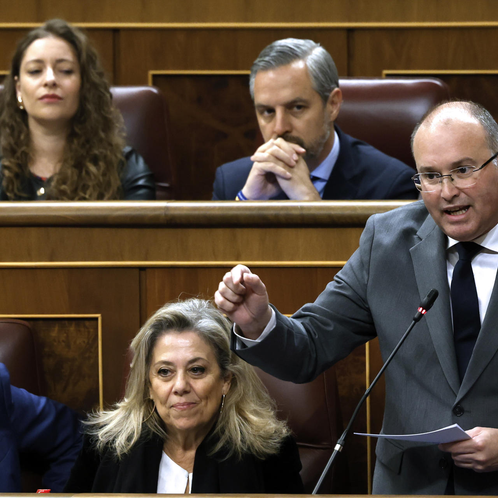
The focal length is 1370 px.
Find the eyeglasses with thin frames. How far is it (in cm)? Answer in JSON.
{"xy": [453, 175], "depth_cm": 235.9}
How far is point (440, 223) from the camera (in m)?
2.387
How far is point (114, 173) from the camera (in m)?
3.405
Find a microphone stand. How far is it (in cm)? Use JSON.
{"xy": [368, 390], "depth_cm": 218.7}
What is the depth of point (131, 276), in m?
2.822
